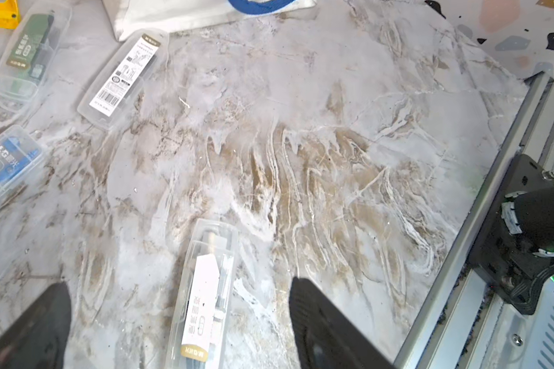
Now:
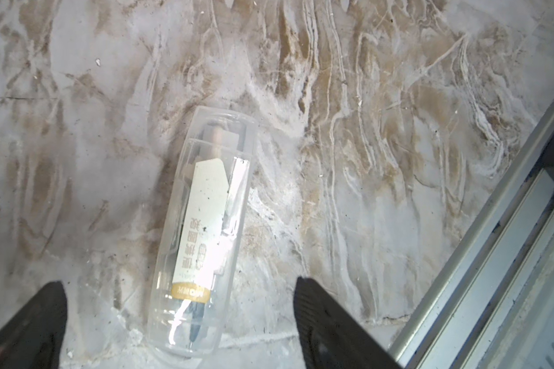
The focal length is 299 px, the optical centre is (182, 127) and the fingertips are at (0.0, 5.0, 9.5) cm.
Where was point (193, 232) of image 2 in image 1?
[196, 306]
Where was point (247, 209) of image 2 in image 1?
[234, 294]
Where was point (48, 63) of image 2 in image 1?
[105, 191]
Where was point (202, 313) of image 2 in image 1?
out of view
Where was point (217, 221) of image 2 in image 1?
[212, 299]
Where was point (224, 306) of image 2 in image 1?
out of view
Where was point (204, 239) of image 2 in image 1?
[203, 312]
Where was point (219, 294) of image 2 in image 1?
[215, 359]
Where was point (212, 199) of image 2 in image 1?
[208, 282]
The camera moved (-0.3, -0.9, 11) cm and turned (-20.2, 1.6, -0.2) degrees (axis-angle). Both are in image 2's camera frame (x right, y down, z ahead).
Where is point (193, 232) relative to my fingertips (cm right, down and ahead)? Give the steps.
Same point in image 1: (196, 306)
Lens distortion: small, but non-square pixels can throw off triangulation
Estimated depth ≈ 16.2 cm
Right of the camera ≈ 0.6 cm
Down from the camera ≈ 5.3 cm
Offset = (right, down, depth) − fingertips = (0.6, 5.3, 16.2) − (0.0, 5.0, 9.5) = (0.6, 0.3, 6.7) cm
Between the fingers? no
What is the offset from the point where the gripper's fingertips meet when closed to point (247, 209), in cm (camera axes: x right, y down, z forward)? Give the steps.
Same point in image 1: (234, 294)
Lens distortion: small, but non-square pixels can throw off triangulation
Estimated depth ≈ 19.2 cm
Right of the camera ≈ 4.1 cm
Down from the camera ≈ 5.0 cm
Offset = (right, down, depth) − fingertips = (4.1, 5.0, 19.2) − (0.0, 5.0, 9.5) = (4.1, 0.0, 9.7) cm
Between the fingers? no
